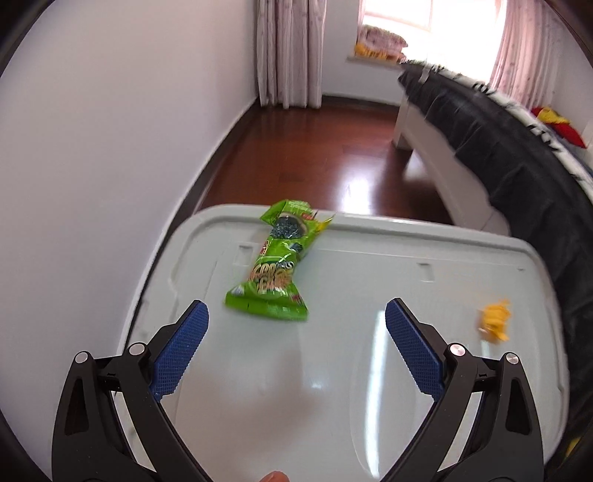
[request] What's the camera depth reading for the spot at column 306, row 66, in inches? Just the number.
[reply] 49.5
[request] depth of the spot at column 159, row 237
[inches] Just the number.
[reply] 23.4
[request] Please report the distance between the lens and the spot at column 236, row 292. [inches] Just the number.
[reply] 7.9
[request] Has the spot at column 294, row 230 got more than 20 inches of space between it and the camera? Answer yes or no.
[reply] No
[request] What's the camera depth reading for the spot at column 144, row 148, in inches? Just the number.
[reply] 18.4
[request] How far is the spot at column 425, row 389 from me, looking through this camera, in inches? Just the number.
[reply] 2.4
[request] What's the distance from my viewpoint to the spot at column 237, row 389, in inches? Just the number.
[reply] 6.6
